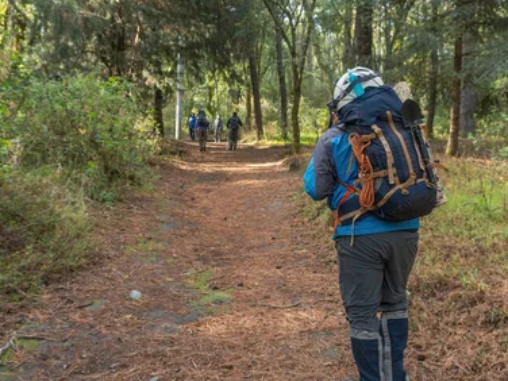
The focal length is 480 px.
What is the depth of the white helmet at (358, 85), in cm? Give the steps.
Opposite edges: (327, 104), (380, 75)
Real span ≈ 36.2 cm
Apparent span = sqrt((380 - 327)^2 + (104 - 75)^2) = 60 px
Depth = focal length * real span / apparent span = 480 * 36.2 / 60 = 289.6 cm
